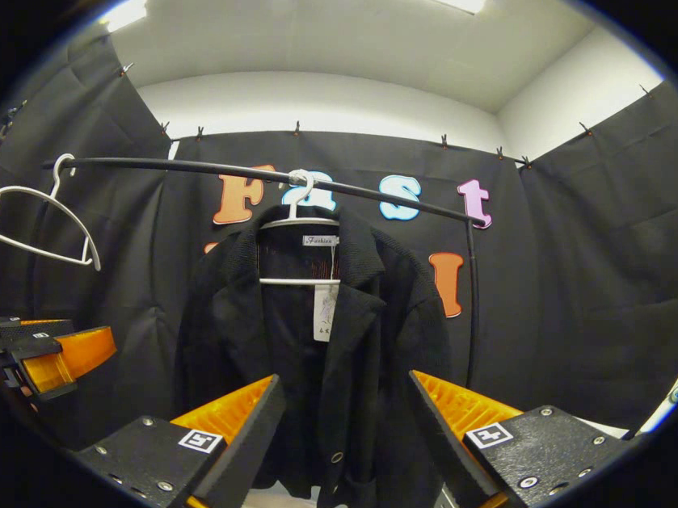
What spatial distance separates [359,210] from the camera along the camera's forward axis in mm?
1126

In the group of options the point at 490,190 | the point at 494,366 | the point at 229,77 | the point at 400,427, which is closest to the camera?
the point at 400,427

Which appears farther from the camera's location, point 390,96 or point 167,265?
point 390,96

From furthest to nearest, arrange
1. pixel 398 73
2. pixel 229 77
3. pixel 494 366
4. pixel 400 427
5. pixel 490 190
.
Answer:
pixel 398 73 > pixel 229 77 > pixel 490 190 > pixel 494 366 > pixel 400 427

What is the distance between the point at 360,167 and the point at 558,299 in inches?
49.44

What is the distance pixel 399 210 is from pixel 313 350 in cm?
92.2

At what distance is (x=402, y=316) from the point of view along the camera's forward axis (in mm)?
303

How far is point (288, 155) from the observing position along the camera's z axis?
120.6 centimetres

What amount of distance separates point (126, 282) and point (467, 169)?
69.61 inches

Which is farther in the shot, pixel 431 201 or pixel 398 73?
pixel 398 73

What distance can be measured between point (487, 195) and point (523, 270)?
0.48 metres

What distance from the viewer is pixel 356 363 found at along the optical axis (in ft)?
0.93

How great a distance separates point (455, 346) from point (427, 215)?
669mm

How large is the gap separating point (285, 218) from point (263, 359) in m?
0.24

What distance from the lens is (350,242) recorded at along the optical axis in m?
0.32

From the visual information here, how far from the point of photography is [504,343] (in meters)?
0.94

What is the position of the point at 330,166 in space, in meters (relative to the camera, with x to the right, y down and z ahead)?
(-0.040, -0.485, 1.197)

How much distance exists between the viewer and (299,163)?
1195mm

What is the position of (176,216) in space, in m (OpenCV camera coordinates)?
(-0.781, -0.208, 1.051)

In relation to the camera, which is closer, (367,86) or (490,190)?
(490,190)

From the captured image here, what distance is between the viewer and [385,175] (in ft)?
3.90

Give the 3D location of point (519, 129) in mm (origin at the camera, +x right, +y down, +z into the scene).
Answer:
(1897, -1491, 1906)

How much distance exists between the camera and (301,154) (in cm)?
121.4
